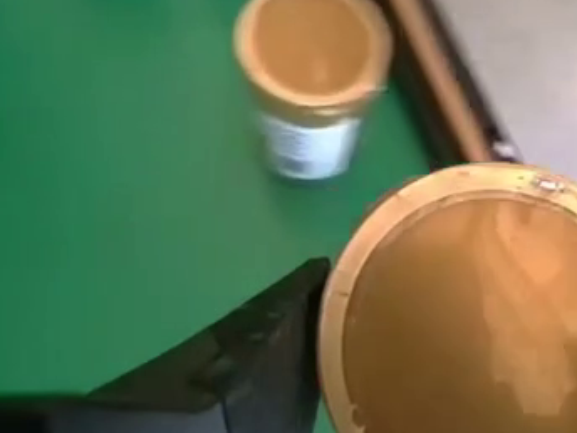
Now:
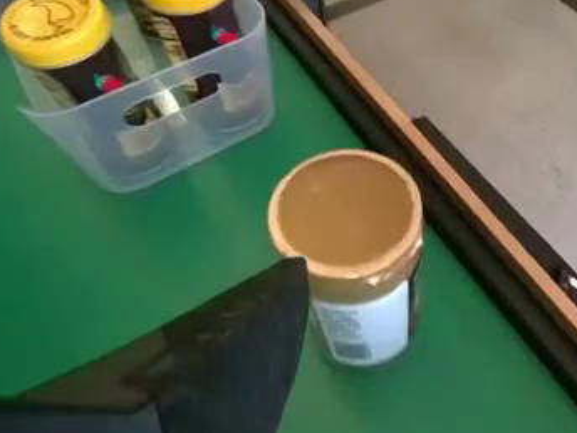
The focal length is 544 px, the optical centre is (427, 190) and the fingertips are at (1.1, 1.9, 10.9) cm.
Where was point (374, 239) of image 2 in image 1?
[332, 75]
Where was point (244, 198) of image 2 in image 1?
out of view
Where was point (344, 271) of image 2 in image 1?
[300, 97]
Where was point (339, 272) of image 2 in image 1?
[295, 97]
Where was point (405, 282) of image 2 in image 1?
[352, 121]
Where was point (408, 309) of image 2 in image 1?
[348, 142]
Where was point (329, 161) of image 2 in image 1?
out of view
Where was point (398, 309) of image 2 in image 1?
[338, 140]
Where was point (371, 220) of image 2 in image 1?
[332, 58]
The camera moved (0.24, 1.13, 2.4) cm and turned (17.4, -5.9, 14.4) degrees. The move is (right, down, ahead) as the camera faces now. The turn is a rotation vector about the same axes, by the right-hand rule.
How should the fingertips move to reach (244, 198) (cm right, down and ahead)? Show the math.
Match in image 1: out of view, so can't triangulate
Depth: about 34.4 cm
Right of the camera = (x - centre x) * depth / focal length = (244 - 427) * 34.4 / 544 = -11.6 cm
Down from the camera = (y - centre y) * depth / focal length = (198 - 190) * 34.4 / 544 = 0.5 cm
From the fingertips = (right, down, depth) - fingertips = (-11.6, 0.5, 34.4) - (1.1, 1.9, 10.9) = (-12.7, -1.4, 23.5) cm
Between the fingers? no
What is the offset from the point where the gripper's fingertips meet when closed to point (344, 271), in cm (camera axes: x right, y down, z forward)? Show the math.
Match in image 1: (300, 97)
Lens distortion: small, but the parallax is too slight for a reliable depth
Depth: about 19.3 cm
Right of the camera = (x - centre x) * depth / focal length = (344 - 427) * 19.3 / 544 = -2.9 cm
Down from the camera = (y - centre y) * depth / focal length = (271 - 190) * 19.3 / 544 = 2.9 cm
From the fingertips = (right, down, depth) - fingertips = (-2.9, 2.9, 19.3) - (1.1, 1.9, 10.9) = (-4.0, 1.0, 8.4) cm
Between the fingers? no
